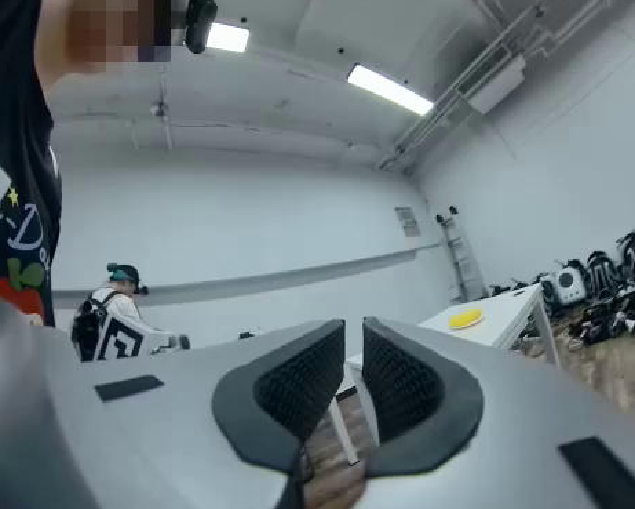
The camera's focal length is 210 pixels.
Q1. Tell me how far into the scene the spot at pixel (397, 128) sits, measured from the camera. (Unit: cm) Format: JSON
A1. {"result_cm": 286.5}

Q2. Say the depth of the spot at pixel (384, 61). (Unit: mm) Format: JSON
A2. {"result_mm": 1779}

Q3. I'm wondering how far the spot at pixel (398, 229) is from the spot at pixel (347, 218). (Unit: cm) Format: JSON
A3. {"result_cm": 96.7}

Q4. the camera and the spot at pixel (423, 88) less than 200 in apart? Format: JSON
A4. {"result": true}

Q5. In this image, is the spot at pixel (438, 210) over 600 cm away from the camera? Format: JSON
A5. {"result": false}

